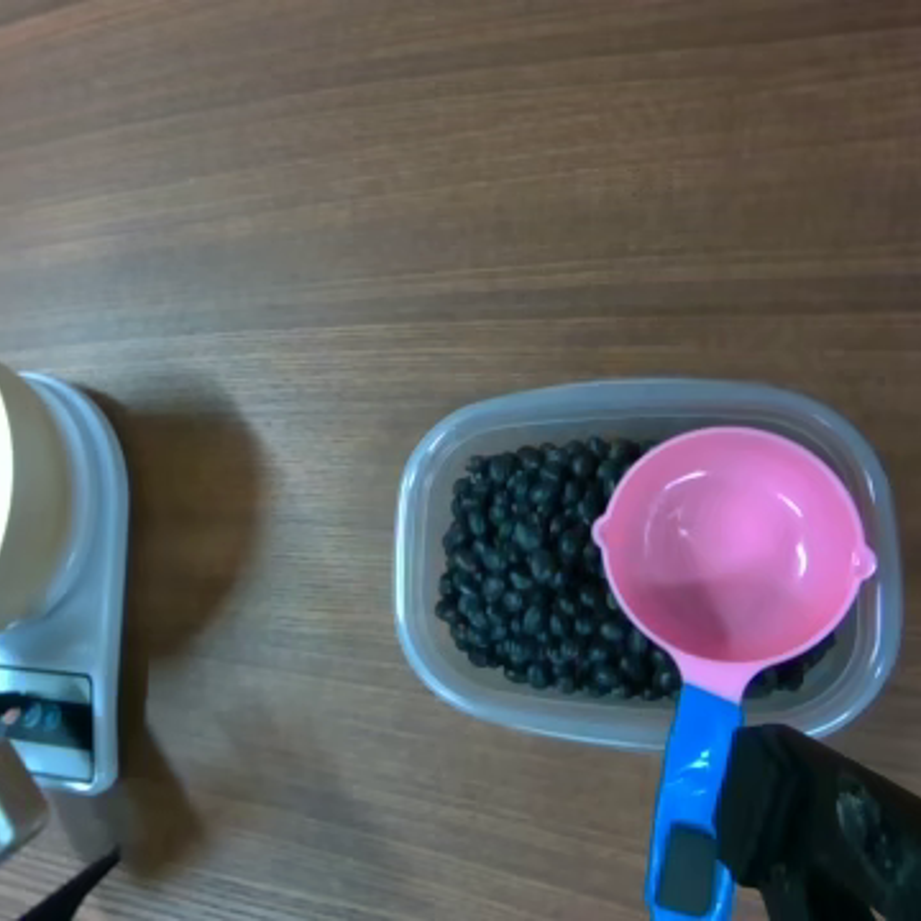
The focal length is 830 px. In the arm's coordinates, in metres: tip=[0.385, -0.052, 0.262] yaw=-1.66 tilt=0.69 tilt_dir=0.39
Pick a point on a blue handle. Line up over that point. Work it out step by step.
Blue handle: pixel (692, 881)
Spot straight below the gripper: (567, 656)
Offset right in the picture: about 0.037 m
Offset up in the picture: about -0.065 m
Picture right, in the arm's axes = (cos(yaw), sin(yaw)) = (cos(-1.66), sin(-1.66)) = (-0.089, -0.996)
Picture up, in the arm's axes = (-sin(yaw), cos(yaw)) = (0.996, -0.089)
Move = offset right * picture right + offset up * picture up = 0.037 * (-0.089, -0.996) + (-0.065) * (0.996, -0.089) = (-0.068, -0.031) m
Goal = tip + move = (0.385, -0.052) + (-0.068, -0.031) = (0.317, -0.083) m
Distance to move = sqrt((-0.068)^2 + (-0.031)^2) = 0.075 m
Lined up before moving (within 0.02 m)? 0.075 >= 0.02, so no
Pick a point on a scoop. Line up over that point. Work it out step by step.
Scoop: pixel (725, 533)
Spot straight below the gripper: (567, 656)
Offset right in the picture: about 0.054 m
Offset up in the picture: about 0.042 m
Picture right, in the arm's axes = (cos(yaw), sin(yaw)) = (cos(-1.66), sin(-1.66)) = (-0.089, -0.996)
Picture up, in the arm's axes = (-sin(yaw), cos(yaw)) = (0.996, -0.089)
Move = offset right * picture right + offset up * picture up = 0.054 * (-0.089, -0.996) + 0.042 * (0.996, -0.089) = (0.037, -0.058) m
Goal = tip + move = (0.385, -0.052) + (0.037, -0.058) = (0.422, -0.110) m
Distance to move = sqrt(0.037^2 + (-0.058)^2) = 0.069 m
Lined up before moving (within 0.02 m)? 0.069 >= 0.02, so no
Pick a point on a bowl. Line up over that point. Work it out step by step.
Bowl: pixel (645, 410)
Spot straight below the gripper: (567, 656)
Offset right in the picture: about 0.032 m
Offset up in the picture: about 0.084 m
Picture right, in the arm's axes = (cos(yaw), sin(yaw)) = (cos(-1.66), sin(-1.66)) = (-0.089, -0.996)
Picture up, in the arm's axes = (-sin(yaw), cos(yaw)) = (0.996, -0.089)
Move = offset right * picture right + offset up * picture up = 0.032 * (-0.089, -0.996) + 0.084 * (0.996, -0.089) = (0.081, -0.039) m
Goal = tip + move = (0.385, -0.052) + (0.081, -0.039) = (0.466, -0.091) m
Distance to move = sqrt(0.081^2 + (-0.039)^2) = 0.090 m
Lined up before moving (within 0.02 m)? 0.090 >= 0.02, so no
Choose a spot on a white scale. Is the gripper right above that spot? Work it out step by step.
White scale: pixel (49, 661)
Spot straight below the gripper: (567, 656)
Offset right in the picture: about -0.265 m
Offset up in the picture: about -0.012 m
Picture right, in the arm's axes = (cos(yaw), sin(yaw)) = (cos(-1.66), sin(-1.66)) = (-0.089, -0.996)
Picture up, in the arm's axes = (-sin(yaw), cos(yaw)) = (0.996, -0.089)
Move = offset right * picture right + offset up * picture up = -0.265 * (-0.089, -0.996) + (-0.012) * (0.996, -0.089) = (0.012, 0.265) m
Goal = tip + move = (0.385, -0.052) + (0.012, 0.265) = (0.397, 0.213) m
Distance to move = sqrt(0.012^2 + 0.265^2) = 0.265 m
Lined up (within 0.02 m)? 0.265 >= 0.02, so no
